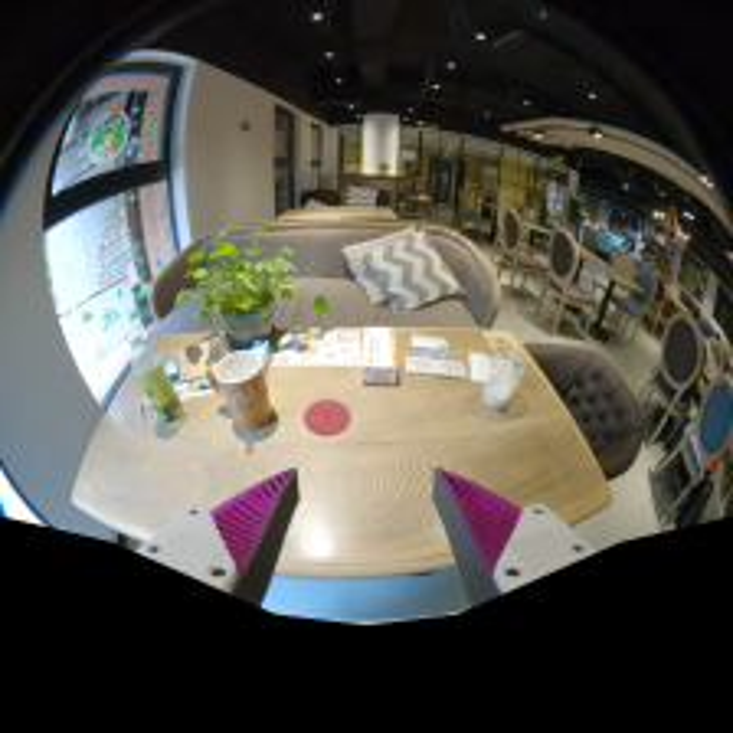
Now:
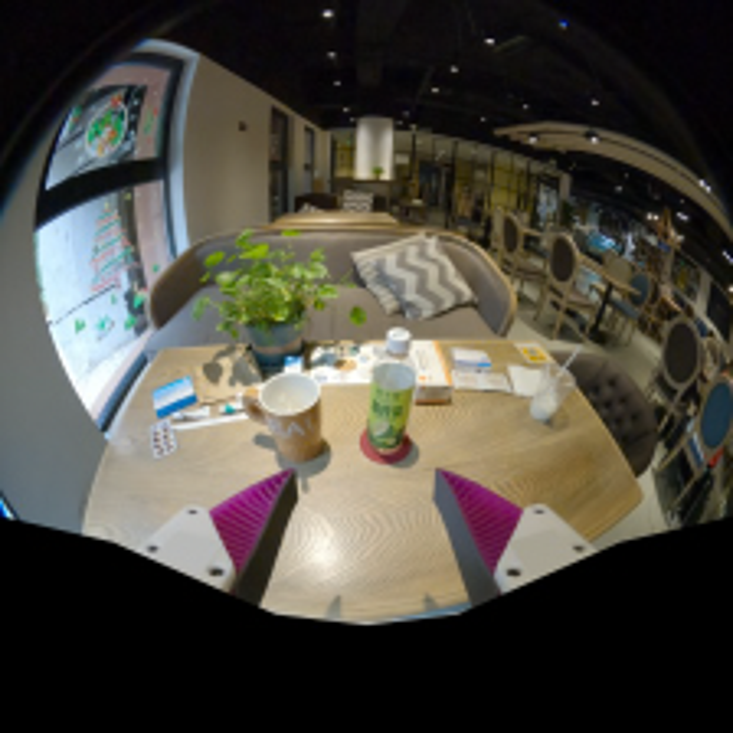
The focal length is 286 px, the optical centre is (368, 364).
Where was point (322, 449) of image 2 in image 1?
[271, 420]
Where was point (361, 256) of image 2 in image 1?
[351, 250]
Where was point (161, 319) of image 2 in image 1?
[163, 310]
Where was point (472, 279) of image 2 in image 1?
[460, 272]
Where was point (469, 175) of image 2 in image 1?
[479, 171]
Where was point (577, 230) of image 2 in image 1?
[587, 227]
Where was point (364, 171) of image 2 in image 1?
[370, 167]
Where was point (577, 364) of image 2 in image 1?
[559, 357]
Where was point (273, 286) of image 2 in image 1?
[239, 279]
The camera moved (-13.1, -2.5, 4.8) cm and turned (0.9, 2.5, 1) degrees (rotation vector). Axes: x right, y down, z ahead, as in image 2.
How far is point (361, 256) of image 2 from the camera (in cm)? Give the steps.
Same point in image 1: (351, 250)
Lens distortion: too large to triangulate
Depth by eye ≈ 142.1 cm
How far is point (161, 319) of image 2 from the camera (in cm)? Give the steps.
Same point in image 1: (163, 310)
Lens distortion: too large to triangulate
Depth by eye ≈ 112.4 cm
